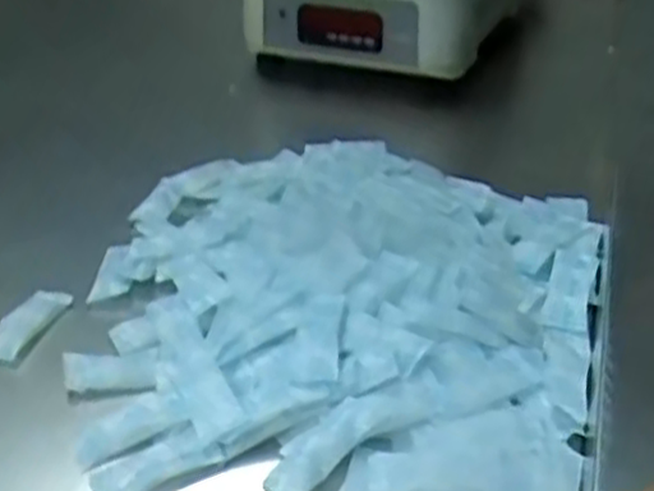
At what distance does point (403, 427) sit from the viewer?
0.469 meters

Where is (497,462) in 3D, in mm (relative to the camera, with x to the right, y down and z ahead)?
(88, 112, 449)

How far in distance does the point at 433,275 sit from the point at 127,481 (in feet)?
0.735

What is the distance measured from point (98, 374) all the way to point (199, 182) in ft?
0.693

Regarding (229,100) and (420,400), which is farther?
(229,100)

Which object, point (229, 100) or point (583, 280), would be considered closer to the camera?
point (583, 280)

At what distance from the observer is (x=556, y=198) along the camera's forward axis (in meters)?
0.644

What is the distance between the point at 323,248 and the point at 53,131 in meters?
0.395

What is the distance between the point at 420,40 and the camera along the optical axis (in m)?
0.774

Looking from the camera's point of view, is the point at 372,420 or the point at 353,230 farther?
the point at 353,230

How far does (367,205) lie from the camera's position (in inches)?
23.36

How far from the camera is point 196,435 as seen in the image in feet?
1.563

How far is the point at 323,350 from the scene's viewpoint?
19.64 inches

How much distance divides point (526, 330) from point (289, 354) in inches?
5.69

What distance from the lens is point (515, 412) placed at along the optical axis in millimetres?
472

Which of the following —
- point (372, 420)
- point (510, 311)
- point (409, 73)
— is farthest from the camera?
point (409, 73)

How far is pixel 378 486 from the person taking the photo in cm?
44.8

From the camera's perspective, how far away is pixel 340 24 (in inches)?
31.05

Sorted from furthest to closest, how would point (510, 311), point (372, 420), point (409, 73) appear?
point (409, 73)
point (510, 311)
point (372, 420)

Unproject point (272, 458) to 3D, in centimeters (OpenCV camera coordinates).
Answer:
(-2.9, 11.5, 46.9)

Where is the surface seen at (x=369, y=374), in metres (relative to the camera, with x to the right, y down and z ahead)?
(0.024, 0.071, 0.484)

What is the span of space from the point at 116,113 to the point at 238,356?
390 millimetres
